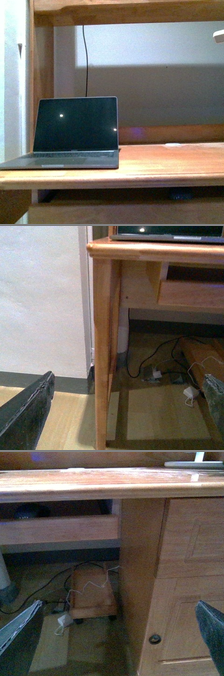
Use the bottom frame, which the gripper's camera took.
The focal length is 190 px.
From this vantage point, how far off is the pull-out tray near [37, 530] (mm)? Use a full sentence. -> The scene depth at the pull-out tray near [37, 530] is 357 millimetres.
Check whether the surface at [179, 666] lies at a greater depth than the cabinet door near [205, 535]. -> yes
What's the as-the-crow-flies distance from the surface at [139, 484] to the cabinet door near [205, 535] (mm)? Use a full sentence. -> The surface at [139, 484] and the cabinet door near [205, 535] are 195 millimetres apart.
Need depth of the surface at [174, 550] from the camera. Give it in mm. Use a full sentence. -> From where the picture was taken, the surface at [174, 550] is about 428 millimetres away.
Compared with the surface at [70, 597], is the surface at [210, 563] farther from the camera? -> no
Range to the surface at [162, 666] (mm)? Use a full sentence. -> The estimated depth of the surface at [162, 666] from the camera is 668 millimetres.
Depth-wise, the surface at [204, 515] or the surface at [139, 484]: which comes first? Use a full sentence. -> In the comparison between the surface at [204, 515] and the surface at [139, 484], the closer to the camera is the surface at [139, 484].
